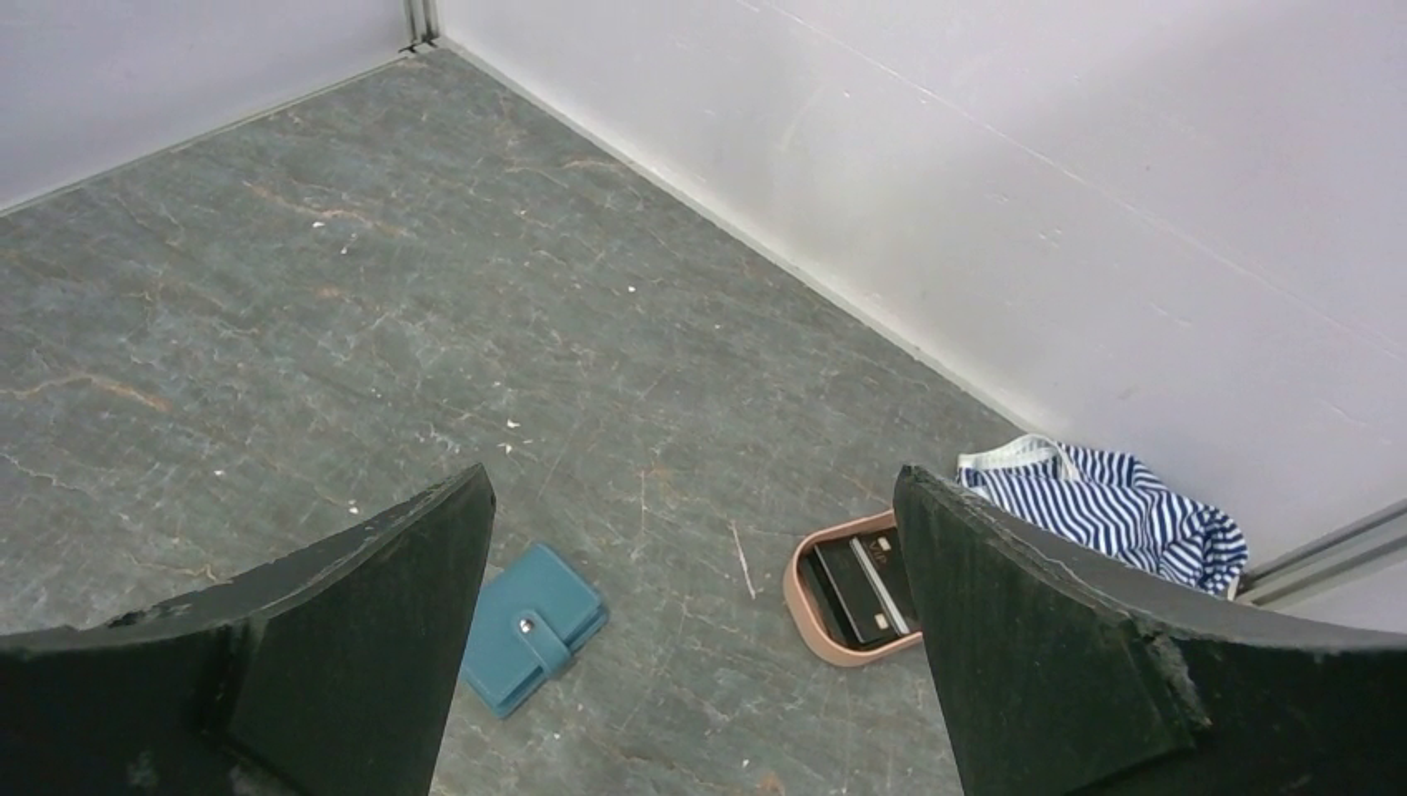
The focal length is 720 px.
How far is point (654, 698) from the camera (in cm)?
52.0
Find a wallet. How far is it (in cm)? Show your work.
Location: (540, 609)
Edge pixels: (468, 682), (578, 573)
Size in pixels = √((578 - 468)² + (682 - 573)²) = 155 px
Physical size ≈ 10.6 cm
Distance = focal length · physical size / size in pixels = 720 · 10.6 / 155 = 49.2 cm
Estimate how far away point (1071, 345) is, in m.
0.68
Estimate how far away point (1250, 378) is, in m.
0.59
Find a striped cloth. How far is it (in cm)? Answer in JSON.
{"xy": [1087, 493], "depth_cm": 65.0}
